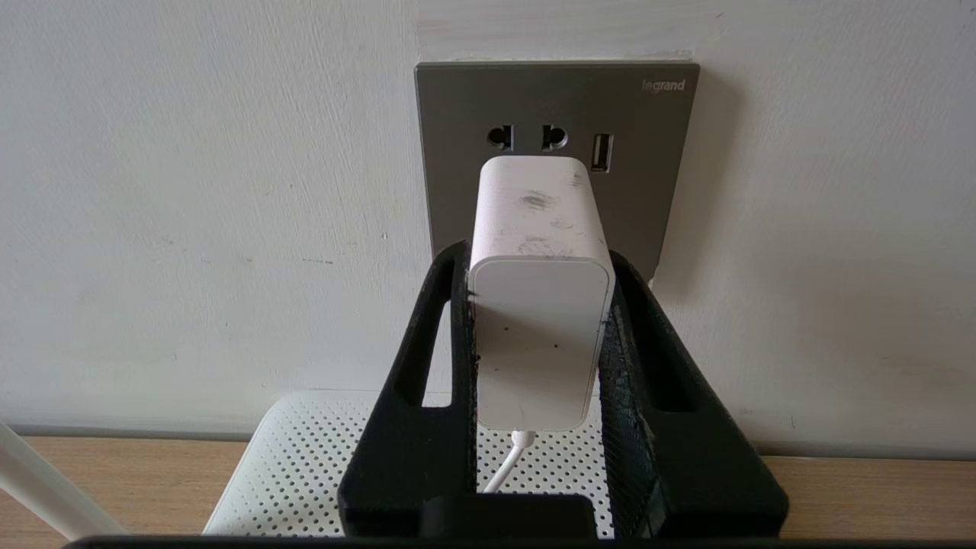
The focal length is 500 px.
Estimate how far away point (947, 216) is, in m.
0.174
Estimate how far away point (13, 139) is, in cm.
17.5
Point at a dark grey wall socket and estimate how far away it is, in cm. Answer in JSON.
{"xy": [625, 168], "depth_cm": 15.7}
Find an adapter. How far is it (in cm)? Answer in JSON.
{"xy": [537, 229], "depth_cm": 10.7}
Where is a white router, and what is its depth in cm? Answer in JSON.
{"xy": [305, 457], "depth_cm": 21.1}
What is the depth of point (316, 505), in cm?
19.4
